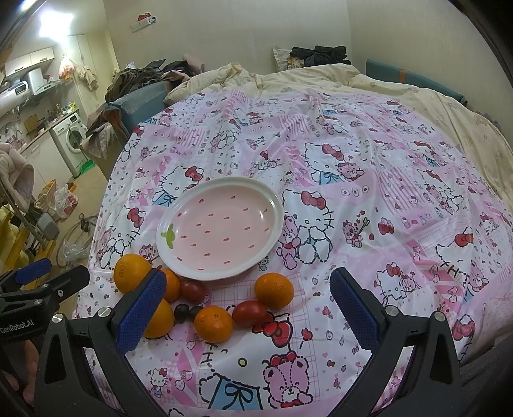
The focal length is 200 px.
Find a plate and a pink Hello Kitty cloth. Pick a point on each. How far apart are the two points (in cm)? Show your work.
Plate: pixel (223, 226), depth ≈ 31.4 cm
Pink Hello Kitty cloth: pixel (380, 197), depth ≈ 28.5 cm
Difference in the image plane ≈ 27.0 cm
Depth difference = 31.4 - 28.5 = 2.9 cm
Total distance = √(difference in the image plane² + depth difference²) = √(27.0² + 2.9²) = 27.2 cm
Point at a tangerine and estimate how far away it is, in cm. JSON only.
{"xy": [273, 288], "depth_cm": 19.7}
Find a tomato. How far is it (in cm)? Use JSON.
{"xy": [248, 313], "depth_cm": 19.2}
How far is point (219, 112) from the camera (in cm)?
60.5
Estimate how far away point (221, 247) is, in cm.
28.6
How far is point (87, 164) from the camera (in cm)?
200.8
